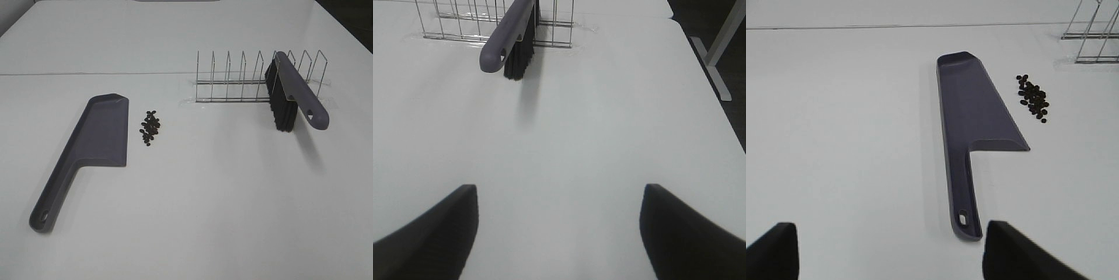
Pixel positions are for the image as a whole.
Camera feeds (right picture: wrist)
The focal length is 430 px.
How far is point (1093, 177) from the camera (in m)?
0.432
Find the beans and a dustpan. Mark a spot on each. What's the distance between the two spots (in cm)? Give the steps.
Beans: at (1034, 98), depth ≈ 50.7 cm
Dustpan: at (974, 121), depth ≈ 47.9 cm
Offset in the image plane ≈ 8.1 cm
Depth offset = 50.7 - 47.9 = 2.8 cm
Total distance = √(offset in the image plane² + depth offset²) = √(8.1² + 2.8²) = 8.6 cm
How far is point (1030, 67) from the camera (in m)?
0.547
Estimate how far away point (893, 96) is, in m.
0.512
